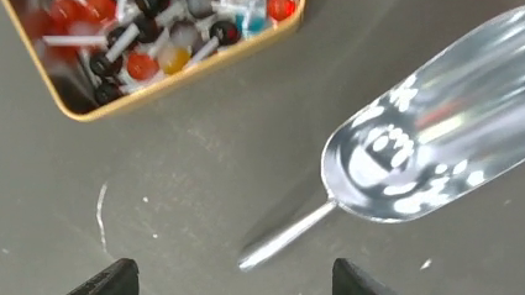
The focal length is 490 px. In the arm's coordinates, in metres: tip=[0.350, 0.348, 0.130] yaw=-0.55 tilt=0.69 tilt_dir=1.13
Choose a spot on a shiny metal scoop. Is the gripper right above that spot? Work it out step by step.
Shiny metal scoop: at (512, 84)
Going straight down, the gripper lands at: (257, 200)
Error right in the picture ≈ 0.100 m
Error up in the picture ≈ 0.058 m
Picture right, in the arm's axes = (cos(yaw), sin(yaw)) = (cos(-0.55), sin(-0.55)) = (0.853, -0.523)
Picture up, in the arm's axes = (-sin(yaw), cos(yaw)) = (0.523, 0.853)
Move = error right × picture right + error up × picture up = 0.100 × (0.853, -0.523) + 0.058 × (0.523, 0.853) = (0.116, -0.003) m
Target = tip + move = (0.350, 0.348) + (0.116, -0.003) = (0.466, 0.345) m
Distance to move = √(0.116² + (-0.003)²) = 0.116 m
Lined up (within 0.02 m)? 0.116 ≥ 0.02, so no
